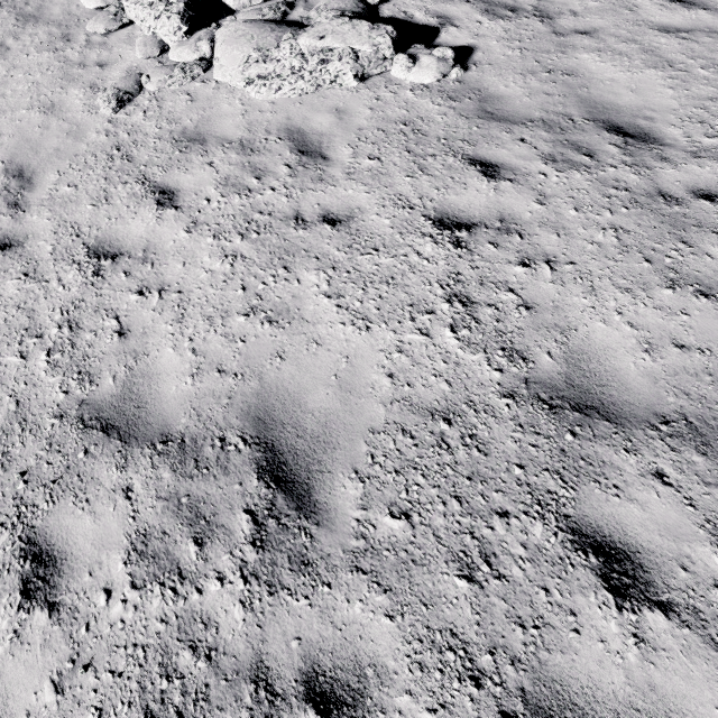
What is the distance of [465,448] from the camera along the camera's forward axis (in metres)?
2.87

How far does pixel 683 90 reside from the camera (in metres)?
4.90

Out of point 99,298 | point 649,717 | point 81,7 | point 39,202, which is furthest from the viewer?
point 81,7

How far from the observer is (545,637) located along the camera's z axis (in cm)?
221

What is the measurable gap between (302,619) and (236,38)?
7.87 metres

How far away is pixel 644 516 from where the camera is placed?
2500 millimetres

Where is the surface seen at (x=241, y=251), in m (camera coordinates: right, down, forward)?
(-1.34, -1.23, 4.11)

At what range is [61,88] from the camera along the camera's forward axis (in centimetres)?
610

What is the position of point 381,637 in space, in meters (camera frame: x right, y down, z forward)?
(0.15, 1.78, 2.29)

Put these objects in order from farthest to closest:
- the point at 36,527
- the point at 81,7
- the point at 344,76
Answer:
the point at 81,7
the point at 344,76
the point at 36,527

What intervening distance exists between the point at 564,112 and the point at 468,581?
19.1 feet

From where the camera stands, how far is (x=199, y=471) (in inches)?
117

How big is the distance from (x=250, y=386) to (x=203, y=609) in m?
1.71

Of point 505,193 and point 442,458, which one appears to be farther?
point 505,193

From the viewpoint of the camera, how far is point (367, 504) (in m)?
2.72

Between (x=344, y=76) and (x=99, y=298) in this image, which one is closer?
(x=99, y=298)

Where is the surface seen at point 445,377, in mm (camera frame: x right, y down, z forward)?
(775, 165, 3201)

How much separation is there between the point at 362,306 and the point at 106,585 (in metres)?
3.05

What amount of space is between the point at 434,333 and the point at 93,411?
130 inches

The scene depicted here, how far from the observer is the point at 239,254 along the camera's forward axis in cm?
410

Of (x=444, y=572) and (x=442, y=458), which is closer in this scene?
(x=444, y=572)

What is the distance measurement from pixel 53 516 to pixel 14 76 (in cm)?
805

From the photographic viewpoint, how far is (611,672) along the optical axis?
6.91 feet
